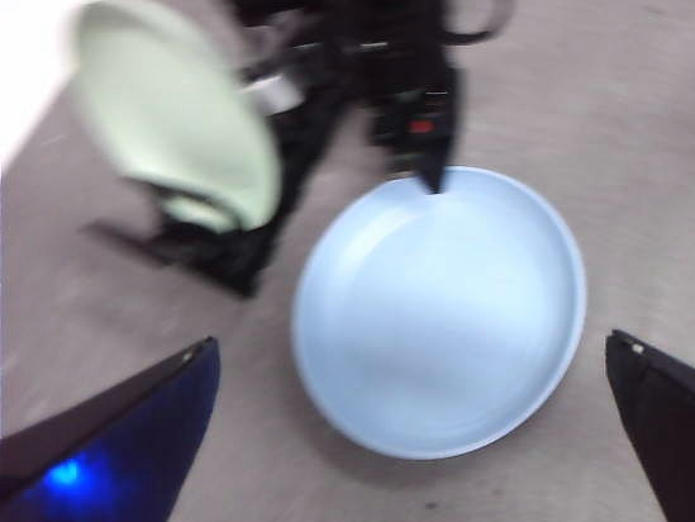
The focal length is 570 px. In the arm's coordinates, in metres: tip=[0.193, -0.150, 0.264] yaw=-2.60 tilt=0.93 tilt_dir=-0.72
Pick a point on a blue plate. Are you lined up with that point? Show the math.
Blue plate: pixel (439, 304)
Going straight down, the gripper lands at: (590, 489)
Offset right in the picture ≈ -0.085 m
Offset up in the picture ≈ 0.123 m
Picture right, in the arm's axes = (cos(yaw), sin(yaw)) = (cos(-2.60), sin(-2.60)) = (-0.857, -0.516)
Picture up, in the arm's axes = (-sin(yaw), cos(yaw)) = (0.516, -0.857)
Move = offset right * picture right + offset up * picture up = -0.085 * (-0.857, -0.516) + 0.123 * (0.516, -0.857) = (0.136, -0.062) m
Target = tip + move = (0.193, -0.150) + (0.136, -0.062) = (0.329, -0.212) m
Length of the move = sqrt(0.136^2 + (-0.062)^2) = 0.149 m
Lined up (within 0.02 m)? 0.149 >= 0.02, so no
